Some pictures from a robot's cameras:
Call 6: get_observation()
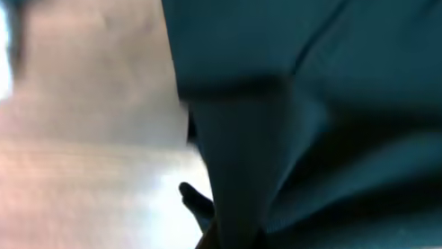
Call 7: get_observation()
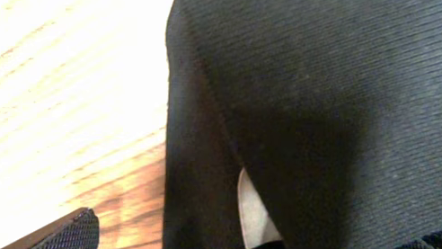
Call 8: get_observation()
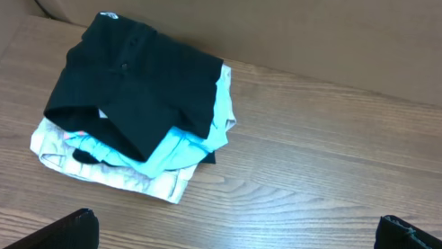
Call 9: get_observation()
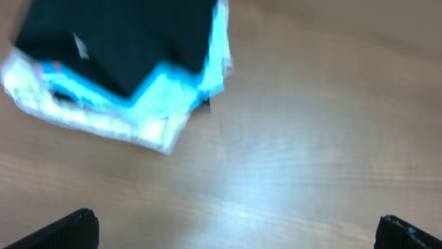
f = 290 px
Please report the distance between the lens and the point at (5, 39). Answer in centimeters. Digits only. 49.5
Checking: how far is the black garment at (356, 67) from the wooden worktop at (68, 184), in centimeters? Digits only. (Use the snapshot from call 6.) 30.6
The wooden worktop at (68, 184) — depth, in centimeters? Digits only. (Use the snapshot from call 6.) 30.5
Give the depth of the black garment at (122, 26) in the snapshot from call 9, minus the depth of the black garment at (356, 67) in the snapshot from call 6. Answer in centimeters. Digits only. 5.3
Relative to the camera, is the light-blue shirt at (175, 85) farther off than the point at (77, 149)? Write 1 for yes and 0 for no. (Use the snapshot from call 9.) 0
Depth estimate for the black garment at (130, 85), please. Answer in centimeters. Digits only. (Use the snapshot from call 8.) 37.9
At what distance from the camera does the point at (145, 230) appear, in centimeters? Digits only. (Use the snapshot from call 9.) 44.7
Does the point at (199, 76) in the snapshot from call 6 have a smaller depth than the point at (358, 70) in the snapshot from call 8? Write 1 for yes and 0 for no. 1
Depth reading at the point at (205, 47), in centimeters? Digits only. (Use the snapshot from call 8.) 60.5
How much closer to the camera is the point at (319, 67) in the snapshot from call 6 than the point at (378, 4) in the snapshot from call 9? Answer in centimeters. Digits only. 21.2
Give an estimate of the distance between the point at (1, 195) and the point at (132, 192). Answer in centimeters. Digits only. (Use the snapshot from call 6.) 13.1
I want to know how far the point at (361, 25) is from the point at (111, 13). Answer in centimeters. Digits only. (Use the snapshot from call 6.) 22.0
